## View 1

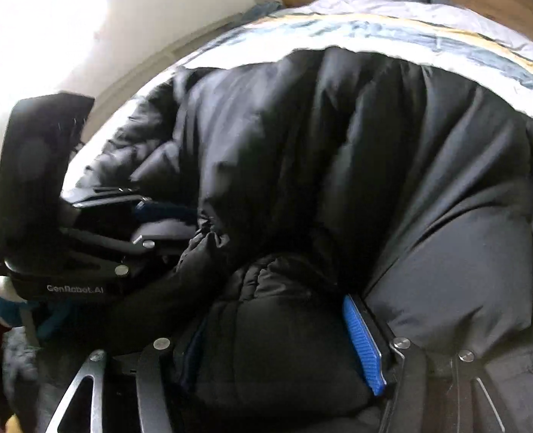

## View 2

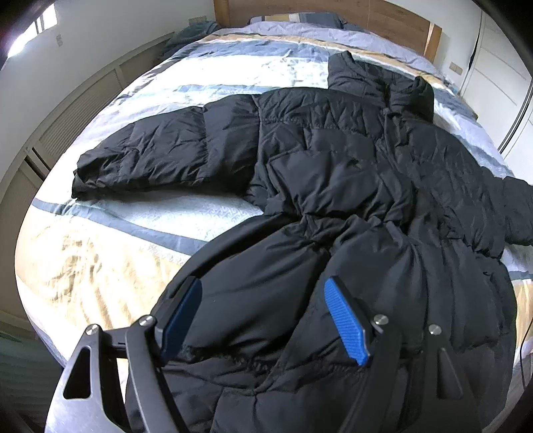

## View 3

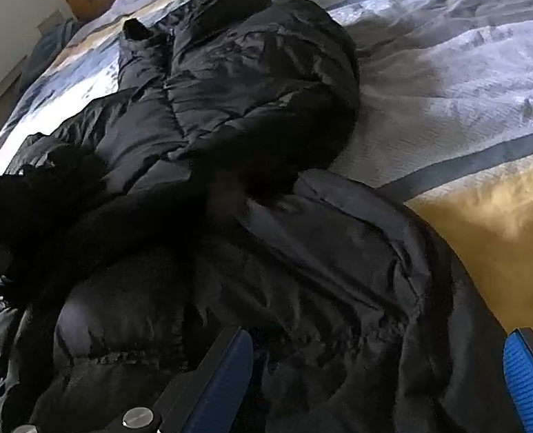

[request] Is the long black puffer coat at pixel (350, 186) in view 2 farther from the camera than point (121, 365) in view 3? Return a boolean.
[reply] False
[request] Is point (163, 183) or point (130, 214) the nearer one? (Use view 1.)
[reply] point (130, 214)
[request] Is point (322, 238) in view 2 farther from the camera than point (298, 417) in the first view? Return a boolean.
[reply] True
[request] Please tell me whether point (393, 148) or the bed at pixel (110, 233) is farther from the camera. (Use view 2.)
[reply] point (393, 148)
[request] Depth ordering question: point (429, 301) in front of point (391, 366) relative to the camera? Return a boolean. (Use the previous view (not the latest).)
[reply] False
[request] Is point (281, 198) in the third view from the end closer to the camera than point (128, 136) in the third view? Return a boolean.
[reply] True
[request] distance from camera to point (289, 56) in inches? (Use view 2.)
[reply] 22.2
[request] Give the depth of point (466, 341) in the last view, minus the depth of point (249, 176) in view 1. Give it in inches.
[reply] 1.9
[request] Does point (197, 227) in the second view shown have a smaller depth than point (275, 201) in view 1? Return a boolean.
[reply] False
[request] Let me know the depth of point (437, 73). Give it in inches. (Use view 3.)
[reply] 13.9
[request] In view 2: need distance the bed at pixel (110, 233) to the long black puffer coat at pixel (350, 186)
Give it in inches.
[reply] 12.3
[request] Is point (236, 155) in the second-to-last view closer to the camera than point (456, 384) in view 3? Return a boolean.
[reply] False
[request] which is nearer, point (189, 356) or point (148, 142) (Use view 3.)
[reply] point (189, 356)
